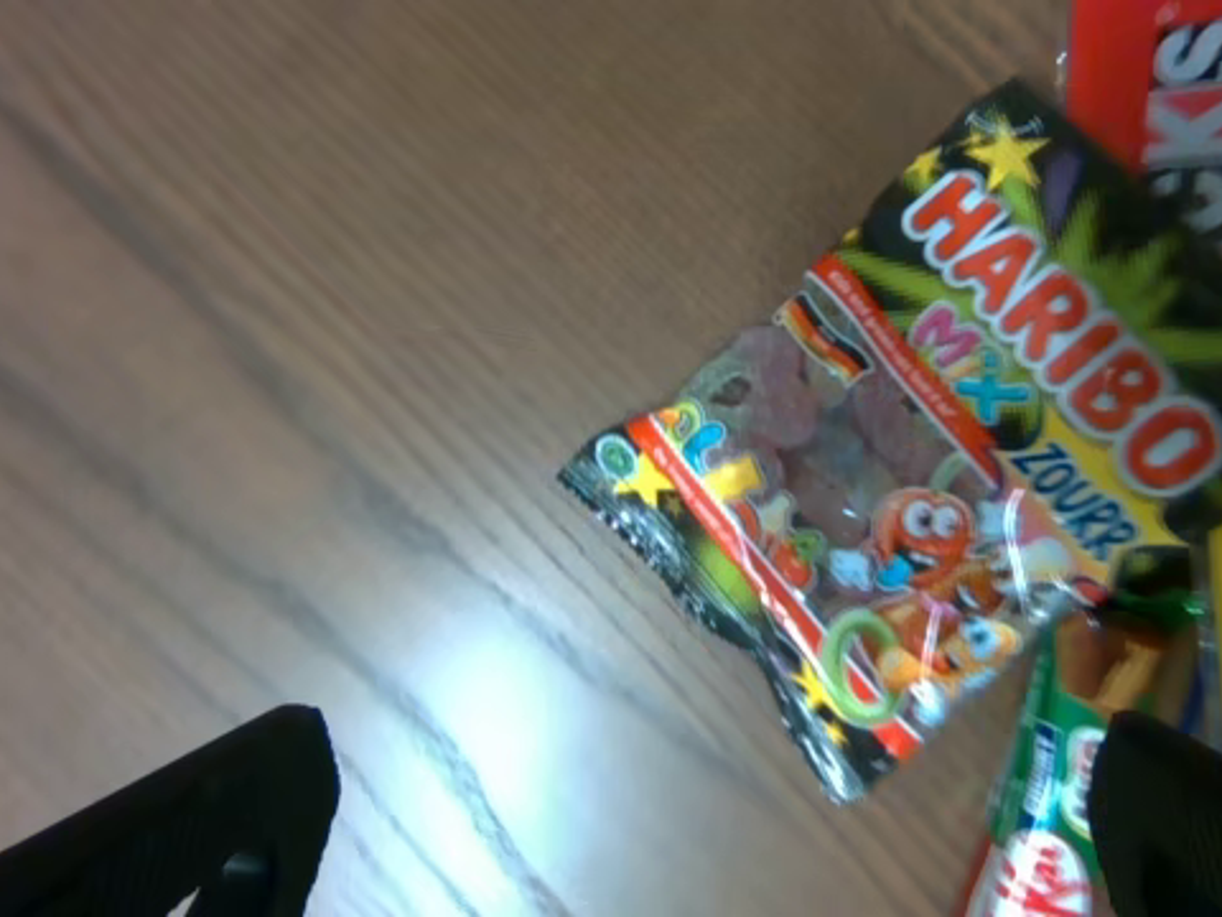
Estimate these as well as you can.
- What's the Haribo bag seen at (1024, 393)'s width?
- 0.151 metres
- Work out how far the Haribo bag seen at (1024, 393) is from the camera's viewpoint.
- 0.204 metres
